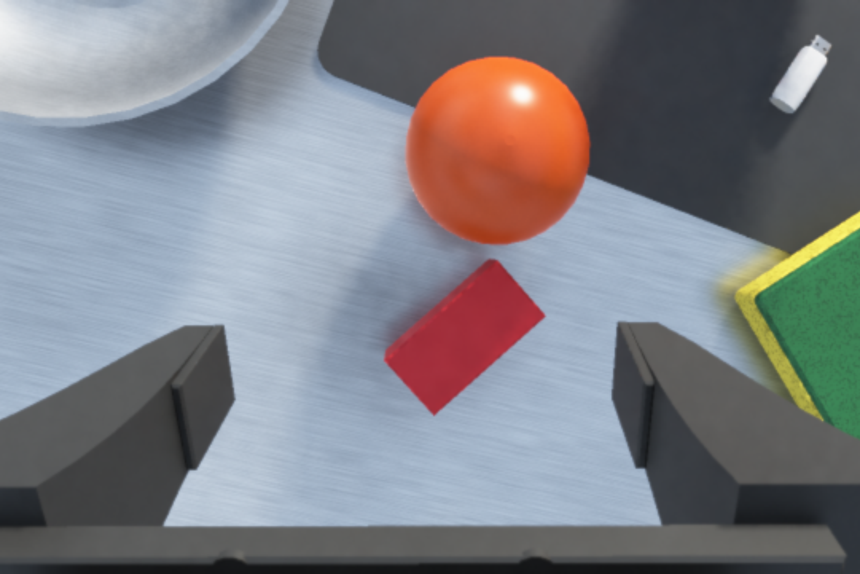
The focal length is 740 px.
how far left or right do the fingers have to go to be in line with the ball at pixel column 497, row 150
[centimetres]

Right: 1.9 centimetres

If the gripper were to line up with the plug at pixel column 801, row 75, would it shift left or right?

Right

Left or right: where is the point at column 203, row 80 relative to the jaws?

Left

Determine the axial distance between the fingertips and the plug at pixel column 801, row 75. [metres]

0.181 metres

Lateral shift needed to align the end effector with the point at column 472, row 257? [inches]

Right: 0.4 inches

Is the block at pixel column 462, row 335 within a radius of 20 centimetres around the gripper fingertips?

Yes

